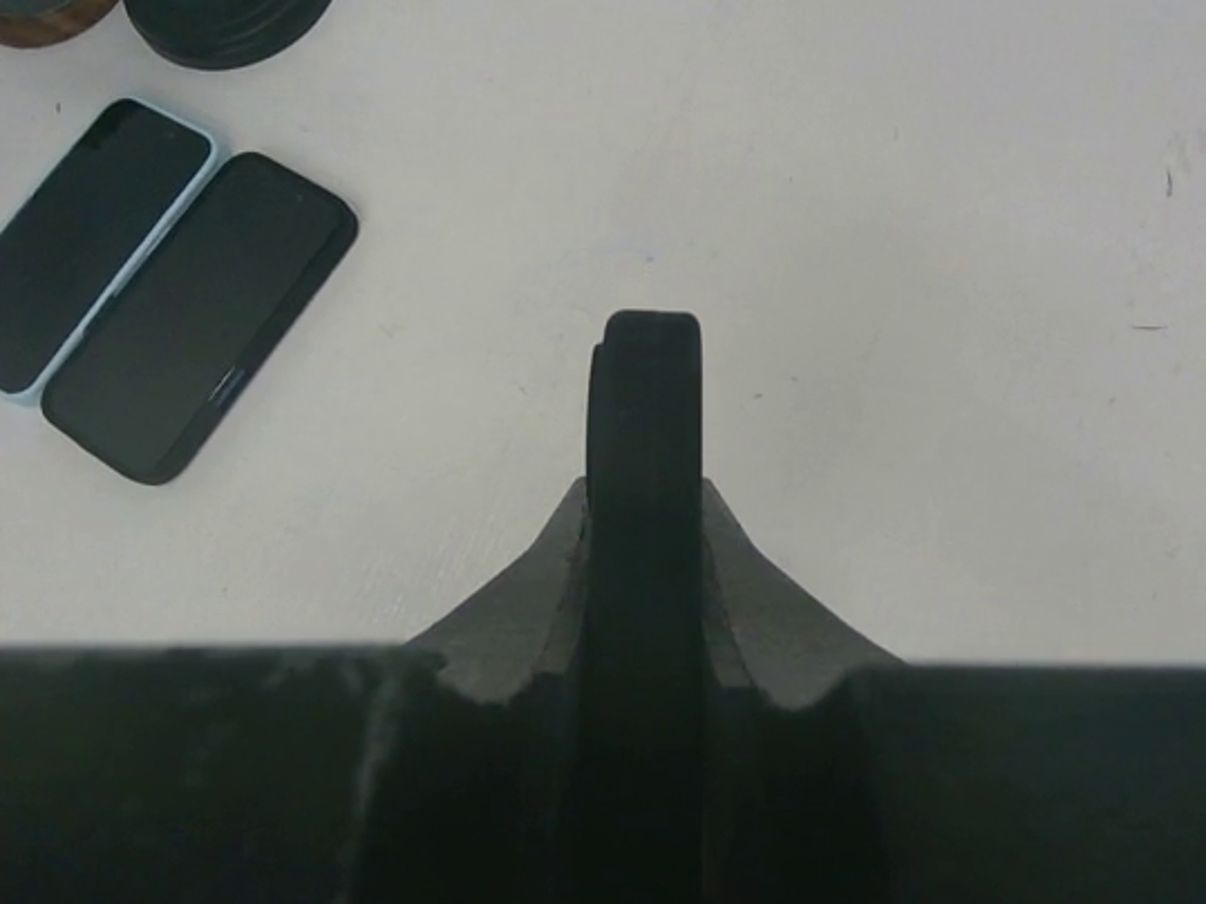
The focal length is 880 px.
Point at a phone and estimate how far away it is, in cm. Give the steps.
Position in the image: (171, 352)
Opposite edges: (94, 455), (301, 178)
Size in pixels = √((301 − 94)² + (455 − 178)²) = 346 px
Physical size ≈ 15.0 cm
Depth = focal length × physical size ÷ size in pixels = 880 × 15.0 ÷ 346 = 38.2 cm
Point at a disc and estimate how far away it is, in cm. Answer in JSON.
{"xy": [211, 21], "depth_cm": 42.5}
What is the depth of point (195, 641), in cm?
34.7
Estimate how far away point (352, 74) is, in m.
0.427
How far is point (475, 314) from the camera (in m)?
0.380
